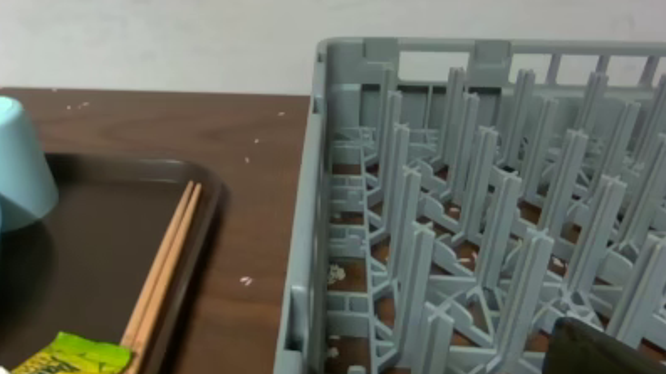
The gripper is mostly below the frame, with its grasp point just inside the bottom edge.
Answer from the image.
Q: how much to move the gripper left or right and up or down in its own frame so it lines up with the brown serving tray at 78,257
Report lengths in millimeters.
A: left by 134 millimeters and down by 141 millimeters
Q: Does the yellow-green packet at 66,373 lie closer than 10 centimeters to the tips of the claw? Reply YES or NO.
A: NO
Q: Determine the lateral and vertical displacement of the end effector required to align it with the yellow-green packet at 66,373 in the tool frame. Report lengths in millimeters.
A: left by 103 millimeters and down by 136 millimeters
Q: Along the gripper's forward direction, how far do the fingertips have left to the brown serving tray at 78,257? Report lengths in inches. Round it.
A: approximately 10 inches
